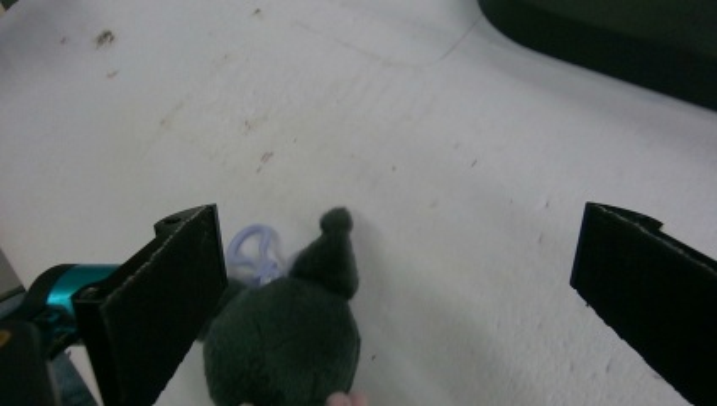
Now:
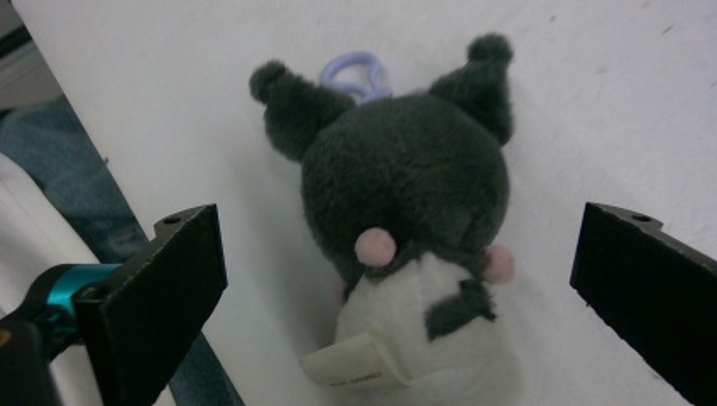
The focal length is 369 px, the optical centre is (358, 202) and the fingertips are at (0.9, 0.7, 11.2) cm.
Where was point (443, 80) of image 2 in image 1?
[302, 254]
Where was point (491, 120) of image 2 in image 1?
[337, 283]
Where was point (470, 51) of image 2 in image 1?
[322, 224]
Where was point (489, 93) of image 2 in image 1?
[333, 261]
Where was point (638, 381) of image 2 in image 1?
out of view
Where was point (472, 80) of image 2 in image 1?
[321, 252]
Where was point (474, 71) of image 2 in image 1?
[322, 244]
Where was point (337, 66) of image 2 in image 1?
[239, 240]
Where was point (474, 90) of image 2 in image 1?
[322, 260]
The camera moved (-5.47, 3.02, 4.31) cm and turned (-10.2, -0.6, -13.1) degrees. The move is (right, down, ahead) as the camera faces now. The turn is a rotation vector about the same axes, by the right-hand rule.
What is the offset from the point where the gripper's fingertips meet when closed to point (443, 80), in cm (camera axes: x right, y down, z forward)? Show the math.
Same point in image 1: (302, 254)
Lens distortion: small
Without the rotation = (302, 254) rotated by (10.2, 0.6, 13.1) degrees = (303, 175)
Parallax in x = 303 - 443 = -140 px
Pixels from centre = 303 - 358 = -55 px
Depth = (focal length · move right - pixels from centre · move ahead) / parallax = (369 · (-5.47) - (-55) · 4.31) / (-140) = (-2018.43 - (-237.05)) / (-140) = -1781.38 / (-140) = 12.7 cm
Right of the camera = (x - centre x) · depth / focal length = (443 - 358) · 12.7 / 369 = 2.9 cm
Down from the camera = (y - centre y) · depth / focal length = (80 - 202) · 12.7 / 369 = -4.2 cm
From the fingertips = (right, down, depth) - fingertips = (2.9, -4.2, 12.7) - (0.9, 0.7, 11.2) = (2.0, -4.9, 1.5) cm
Between the fingers? no
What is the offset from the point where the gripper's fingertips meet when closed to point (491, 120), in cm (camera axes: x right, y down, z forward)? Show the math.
Same point in image 1: (337, 283)
Lens distortion: small
Without the rotation = (337, 283) rotated by (10.2, 0.6, 13.1) degrees = (331, 210)
Parallax in x = 331 - 491 = -160 px
Pixels from centre = 331 - 358 = -27 px
Depth = (focal length · move right - pixels from centre · move ahead) / parallax = (369 · (-5.47) - (-27) · 4.31) / (-160) = (-2018.43 - (-116.37)) / (-160) = -1902.06 / (-160) = 11.9 cm
Right of the camera = (x - centre x) · depth / focal length = (491 - 358) · 11.9 / 369 = 4.3 cm
Down from the camera = (y - centre y) · depth / focal length = (120 - 202) · 11.9 / 369 = -2.6 cm
From the fingertips = (right, down, depth) - fingertips = (4.3, -2.6, 11.9) - (0.9, 0.7, 11.2) = (3.4, -3.3, 0.7) cm
Between the fingers? no
